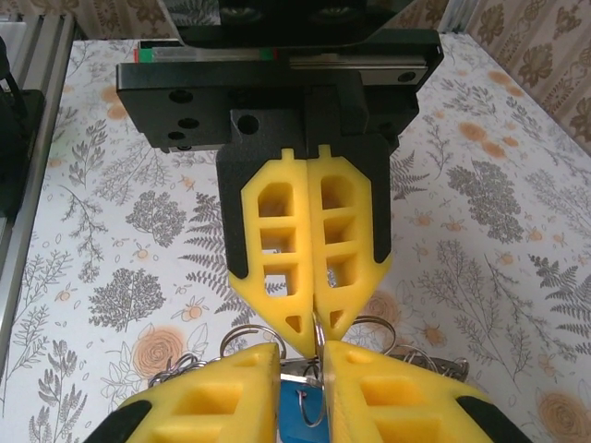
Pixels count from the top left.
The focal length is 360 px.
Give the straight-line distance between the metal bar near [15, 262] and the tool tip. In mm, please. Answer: 349 mm.
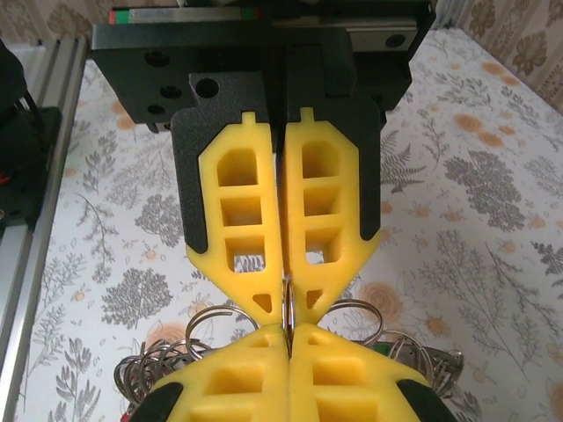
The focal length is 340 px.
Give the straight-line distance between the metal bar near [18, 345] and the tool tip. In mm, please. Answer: 308 mm.
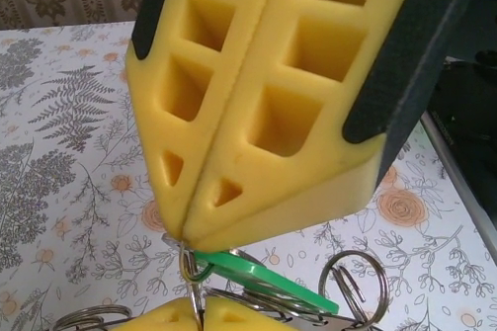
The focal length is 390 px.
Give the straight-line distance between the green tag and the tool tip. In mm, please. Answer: 18 mm.
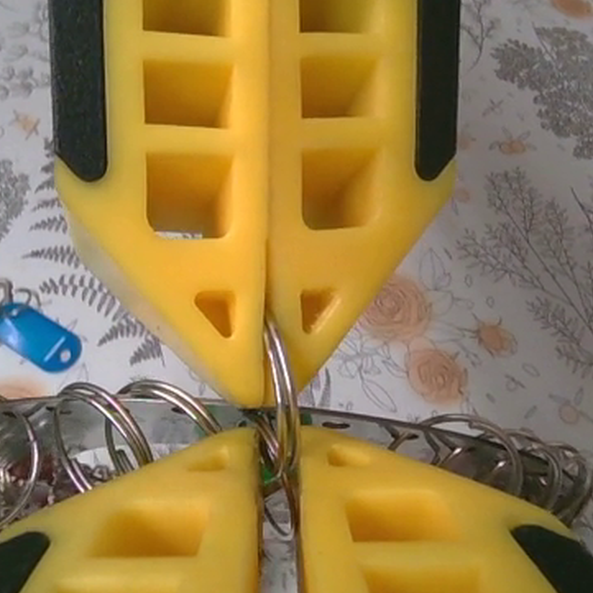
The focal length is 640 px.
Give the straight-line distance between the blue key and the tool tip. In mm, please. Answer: 241 mm.
